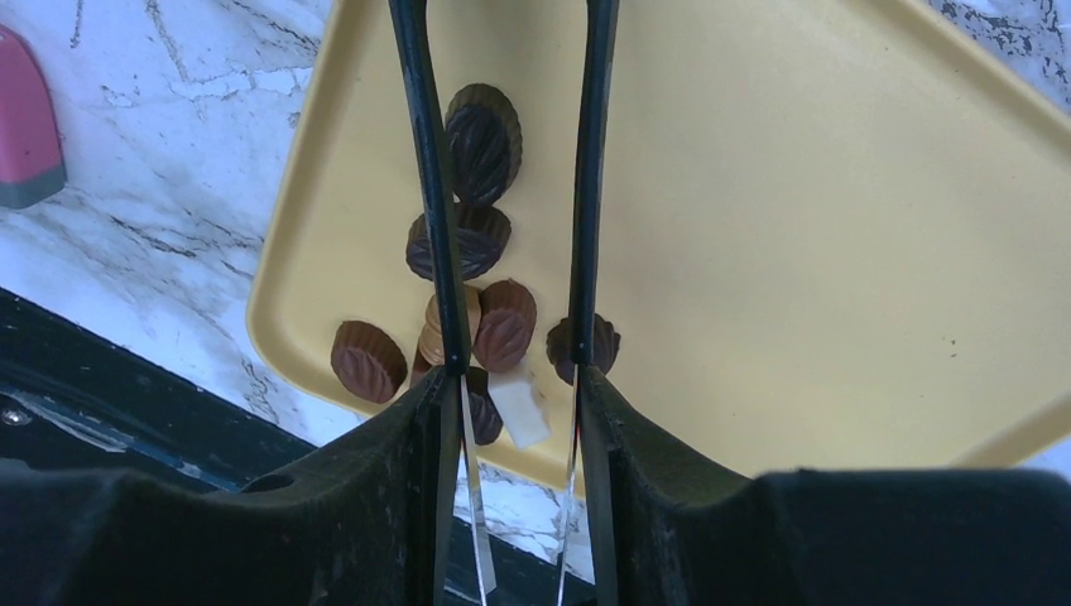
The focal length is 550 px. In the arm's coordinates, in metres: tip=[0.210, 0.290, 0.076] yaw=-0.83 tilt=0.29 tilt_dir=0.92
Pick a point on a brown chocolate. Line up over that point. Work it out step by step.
Brown chocolate: at (611, 341)
Going straight down, the gripper lands at: (532, 265)
Error right in the image ≈ 0.030 m
Error up in the image ≈ -0.030 m
Image right, in the arm's axes = (cos(yaw), sin(yaw)) = (cos(-0.83), sin(-0.83)) = (0.675, -0.738)
Image up, in the arm's axes = (-sin(yaw), cos(yaw)) = (0.738, 0.675)
Move = error right × image right + error up × image up = 0.030 × (0.675, -0.738) + (-0.030) × (0.738, 0.675) = (-0.002, -0.042) m
New position = tip + move = (0.210, 0.290) + (-0.002, -0.042) = (0.208, 0.248) m
Distance to move = √((-0.002)² + (-0.042)²) = 0.042 m
Lined up before the move (within 0.02 m)? 0.042 ≥ 0.02, so no
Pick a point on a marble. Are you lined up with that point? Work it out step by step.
Marble: at (176, 75)
Going straight down, the gripper lands at: (532, 265)
Error right in the image ≈ -0.110 m
Error up in the image ≈ 0.065 m
Image right, in the arm's axes = (cos(yaw), sin(yaw)) = (cos(-0.83), sin(-0.83)) = (0.675, -0.738)
Image up, in the arm's axes = (-sin(yaw), cos(yaw)) = (0.738, 0.675)
Move = error right × image right + error up × image up = -0.110 × (0.675, -0.738) + 0.065 × (0.738, 0.675) = (-0.026, 0.125) m
New position = tip + move = (0.210, 0.290) + (-0.026, 0.125) = (0.184, 0.415) m
Distance to move = √((-0.026)² + 0.125²) = 0.128 m
Lined up (within 0.02 m)? 0.128 ≥ 0.02, so no
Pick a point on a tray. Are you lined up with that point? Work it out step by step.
Tray: at (835, 268)
Going straight down, the gripper lands at: (532, 265)
Error right in the image ≈ 0.107 m
Error up in the image ≈ 0.001 m
Image right, in the arm's axes = (cos(yaw), sin(yaw)) = (cos(-0.83), sin(-0.83)) = (0.675, -0.738)
Image up, in the arm's axes = (-sin(yaw), cos(yaw)) = (0.738, 0.675)
Move = error right × image right + error up × image up = 0.107 × (0.675, -0.738) + 0.001 × (0.738, 0.675) = (0.073, -0.078) m
New position = tip + move = (0.210, 0.290) + (0.073, -0.078) = (0.283, 0.212) m
Distance to move = √(0.073² + (-0.078)²) = 0.107 m
Lined up (within 0.02 m)? 0.107 ≥ 0.02, so no
